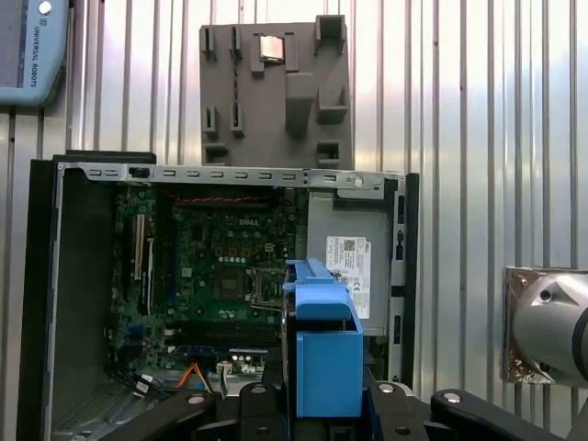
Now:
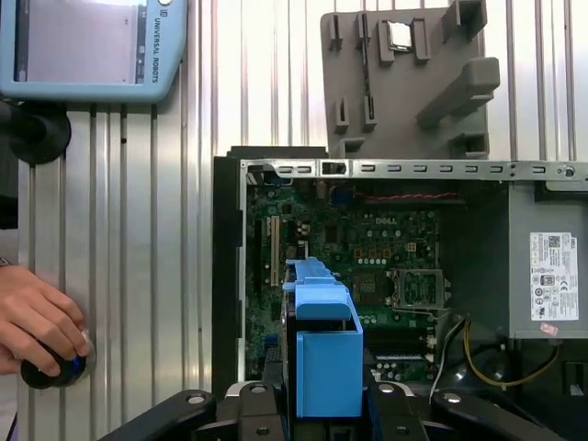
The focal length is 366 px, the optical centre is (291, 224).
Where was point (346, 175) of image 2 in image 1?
[150, 179]
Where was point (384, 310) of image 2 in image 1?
[243, 306]
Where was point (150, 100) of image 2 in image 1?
[28, 103]
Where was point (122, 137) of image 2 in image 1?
[10, 136]
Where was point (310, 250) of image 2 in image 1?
[175, 247]
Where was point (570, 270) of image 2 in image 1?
[363, 272]
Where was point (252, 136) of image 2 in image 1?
[130, 139]
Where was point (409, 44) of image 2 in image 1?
[280, 56]
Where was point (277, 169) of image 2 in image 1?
[88, 172]
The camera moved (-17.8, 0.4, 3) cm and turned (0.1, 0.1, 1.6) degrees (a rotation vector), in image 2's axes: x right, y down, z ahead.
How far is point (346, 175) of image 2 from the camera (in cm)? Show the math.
Match in image 1: (150, 179)
Lens distortion: small
Corrected for the turn = (150, 179) rotated by (-0.1, -0.1, -1.6) degrees = (148, 184)
Shift in x = 148 − 346 = -198 px
Pixels from centre = 148 − 291 = -143 px
Depth = (focal length × move right − pixels from centre × move ahead) ÷ shift = (366 × (-17.8) − (-143) × 3) ÷ (-198) = (-6514.8 − (-429)) ÷ (-198) = -6085.8 ÷ (-198) = 30.7 cm
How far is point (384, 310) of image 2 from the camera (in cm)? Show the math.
Match in image 1: (243, 306)
Lens distortion: small
Corrected for the turn = (243, 306) rotated by (-0.1, -0.1, -1.6) degrees = (245, 308)
Shift in x = 245 − 384 = -139 px
Pixels from centre = 245 − 291 = -46 px
Depth = (focal length × move right − pixels from centre × move ahead) ÷ shift = (366 × (-17.8) − (-46) × 3) ÷ (-139) = (-6514.8 − (-138)) ÷ (-139) = -6376.8 ÷ (-139) = 45.9 cm
